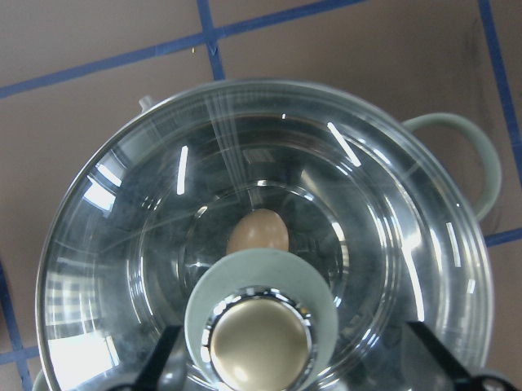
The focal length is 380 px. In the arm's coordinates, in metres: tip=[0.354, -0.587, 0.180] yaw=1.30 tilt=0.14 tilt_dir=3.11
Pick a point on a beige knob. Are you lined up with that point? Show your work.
Beige knob: at (259, 349)
Going straight down, the gripper lands at: (291, 334)
Gap right in the picture: about -0.012 m
Gap up in the picture: about -0.001 m
Picture right, in the arm's axes = (cos(yaw), sin(yaw)) = (cos(1.30), sin(1.30)) = (0.267, 0.964)
Picture up, in the arm's axes = (-sin(yaw), cos(yaw)) = (-0.964, 0.267)
Move = gap right * picture right + gap up * picture up = -0.012 * (0.267, 0.964) + (-0.001) * (-0.964, 0.267) = (-0.002, -0.012) m
Target = tip + move = (0.354, -0.587) + (-0.002, -0.012) = (0.352, -0.599) m
Length of the move = sqrt((-0.002)^2 + (-0.012)^2) = 0.012 m
Lined up (within 0.02 m)? 0.012 < 0.02, so yes
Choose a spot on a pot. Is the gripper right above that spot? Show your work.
Pot: at (376, 217)
Going straight down, the gripper lands at: (291, 334)
Gap right in the picture: about 0.061 m
Gap up in the picture: about 0.047 m
Picture right, in the arm's axes = (cos(yaw), sin(yaw)) = (cos(1.30), sin(1.30)) = (0.267, 0.964)
Picture up, in the arm's axes = (-sin(yaw), cos(yaw)) = (-0.964, 0.267)
Move = gap right * picture right + gap up * picture up = 0.061 * (0.267, 0.964) + 0.047 * (-0.964, 0.267) = (-0.029, 0.071) m
Target = tip + move = (0.354, -0.587) + (-0.029, 0.071) = (0.325, -0.516) m
Length of the move = sqrt((-0.029)^2 + 0.071^2) = 0.077 m
Lined up (within 0.02 m)? 0.077 >= 0.02, so no
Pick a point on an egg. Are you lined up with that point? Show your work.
Egg: at (262, 230)
Going straight down, the gripper lands at: (291, 334)
Gap right in the picture: about -0.016 m
Gap up in the picture: about 0.039 m
Picture right, in the arm's axes = (cos(yaw), sin(yaw)) = (cos(1.30), sin(1.30)) = (0.267, 0.964)
Picture up, in the arm's axes = (-sin(yaw), cos(yaw)) = (-0.964, 0.267)
Move = gap right * picture right + gap up * picture up = -0.016 * (0.267, 0.964) + 0.039 * (-0.964, 0.267) = (-0.042, -0.005) m
Target = tip + move = (0.354, -0.587) + (-0.042, -0.005) = (0.312, -0.592) m
Length of the move = sqrt((-0.042)^2 + (-0.005)^2) = 0.042 m
Lined up (within 0.02 m)? 0.042 >= 0.02, so no
